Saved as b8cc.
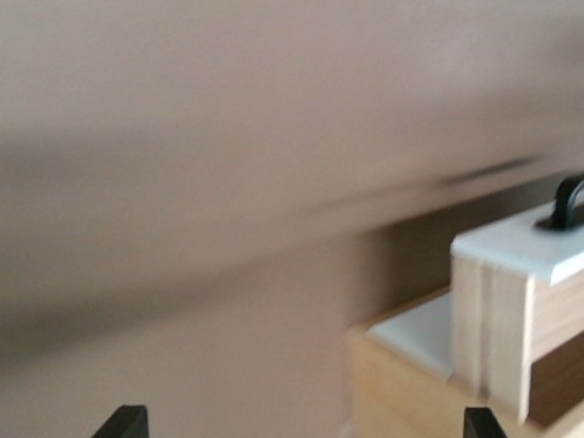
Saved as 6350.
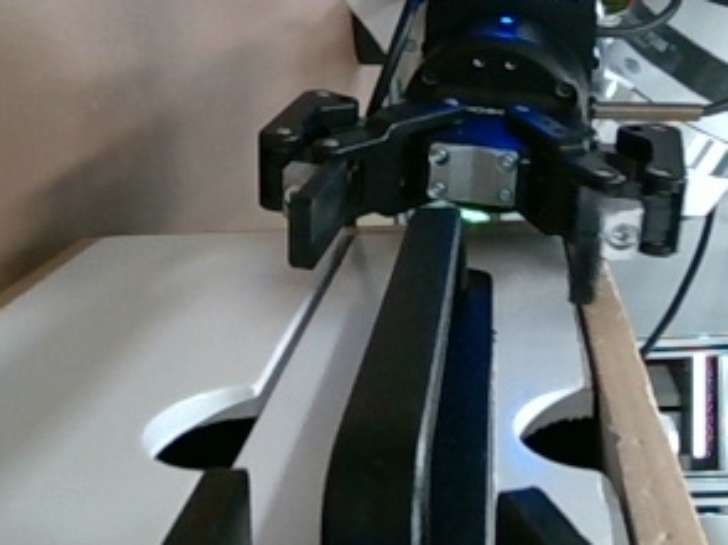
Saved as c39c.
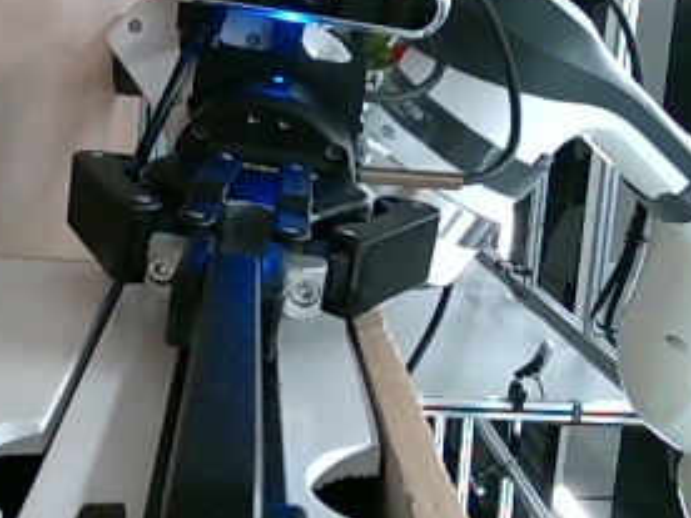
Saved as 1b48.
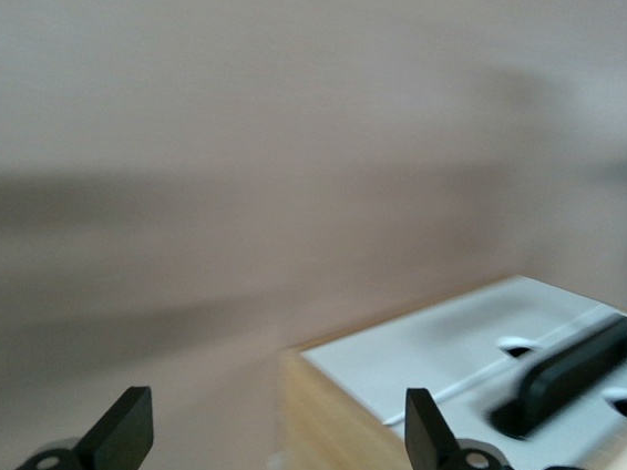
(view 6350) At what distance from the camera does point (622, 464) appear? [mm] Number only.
191
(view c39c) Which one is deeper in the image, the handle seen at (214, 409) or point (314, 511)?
point (314, 511)
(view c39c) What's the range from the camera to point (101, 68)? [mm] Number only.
1034
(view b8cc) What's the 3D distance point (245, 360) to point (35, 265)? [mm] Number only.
174
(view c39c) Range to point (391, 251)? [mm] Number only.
323
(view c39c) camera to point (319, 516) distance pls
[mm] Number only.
202
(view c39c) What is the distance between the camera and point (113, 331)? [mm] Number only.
292
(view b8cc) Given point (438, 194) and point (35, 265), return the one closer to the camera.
point (35, 265)
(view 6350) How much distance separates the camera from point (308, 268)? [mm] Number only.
298
